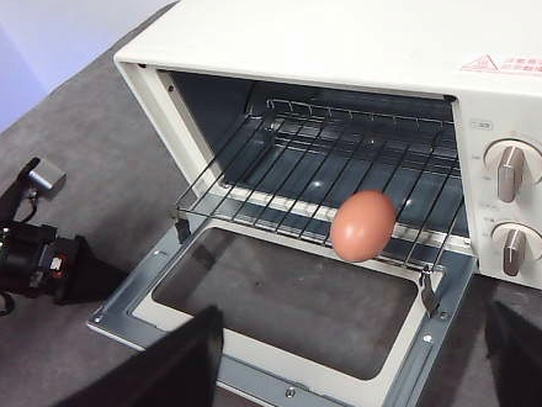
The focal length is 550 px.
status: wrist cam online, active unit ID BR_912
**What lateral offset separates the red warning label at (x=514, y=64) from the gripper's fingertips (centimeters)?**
9.2 right

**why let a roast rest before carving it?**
Resting lets the juices redistribute so the meat stays moist when cut.

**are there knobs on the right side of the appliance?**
Yes, there are knobs on its right-hand panel.

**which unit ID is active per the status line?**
BR_912

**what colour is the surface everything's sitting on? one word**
Grey

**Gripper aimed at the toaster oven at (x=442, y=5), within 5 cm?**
No.

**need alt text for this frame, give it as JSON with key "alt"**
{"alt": "A brown egg on the wire rack of a white toaster oven with its door open"}

